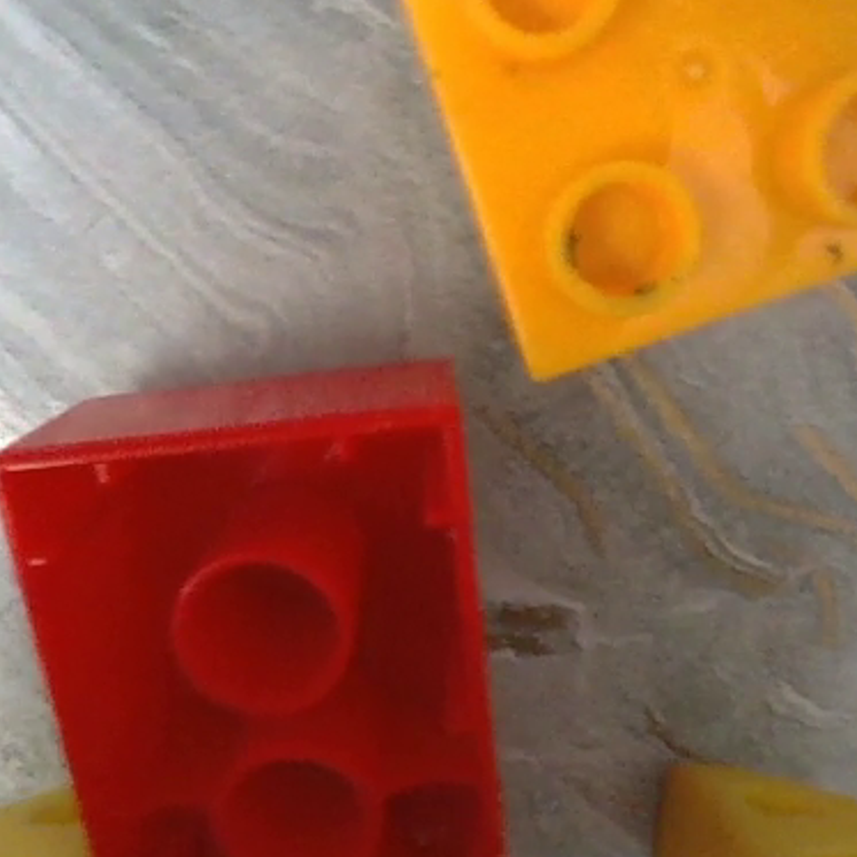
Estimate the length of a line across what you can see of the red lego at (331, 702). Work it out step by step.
Actual size ≈ 3.0 cm
Endpoints: (63, 731), (485, 686)
Apparent size = √((485 − 63)² + (731 − 686)²) = 424 px
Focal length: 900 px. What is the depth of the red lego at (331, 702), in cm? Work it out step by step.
Depth = focal length × actual size / apparent size = 900 × 3.0 / 424 = 6.4 cm
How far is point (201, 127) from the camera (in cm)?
7.5
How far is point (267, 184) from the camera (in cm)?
7.6
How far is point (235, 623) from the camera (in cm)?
6.5
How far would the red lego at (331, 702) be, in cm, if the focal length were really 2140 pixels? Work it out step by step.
Depth = focal length × actual size / apparent size = 2140 × 3.0 / 424 = 15.1 cm
